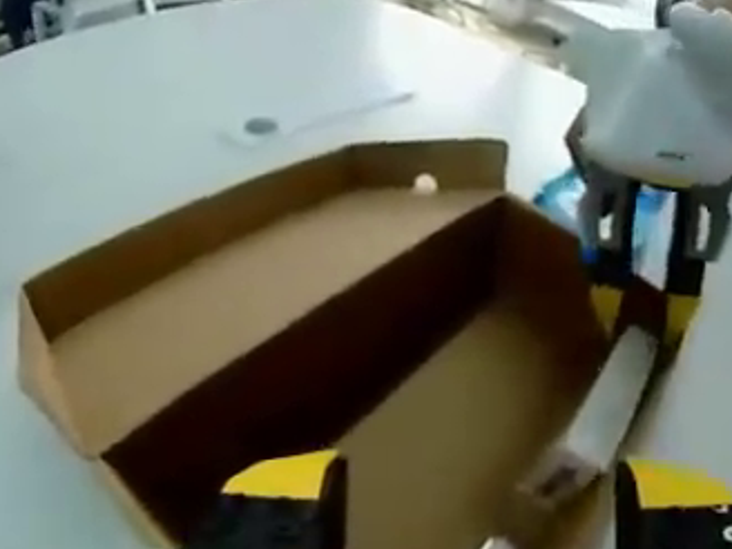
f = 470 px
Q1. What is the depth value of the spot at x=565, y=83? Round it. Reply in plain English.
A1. Looking through the camera, the spot at x=565, y=83 is about 84 centimetres away.

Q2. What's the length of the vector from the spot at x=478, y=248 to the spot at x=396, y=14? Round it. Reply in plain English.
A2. The spot at x=396, y=14 lies at a distance from the spot at x=478, y=248 of about 91 centimetres.

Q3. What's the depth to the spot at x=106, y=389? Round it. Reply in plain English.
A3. Along the camera's viewing axis, the spot at x=106, y=389 is 19 centimetres out.

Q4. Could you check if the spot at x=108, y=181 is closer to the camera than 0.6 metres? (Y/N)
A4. Y

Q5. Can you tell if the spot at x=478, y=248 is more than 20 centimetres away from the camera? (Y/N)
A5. Y

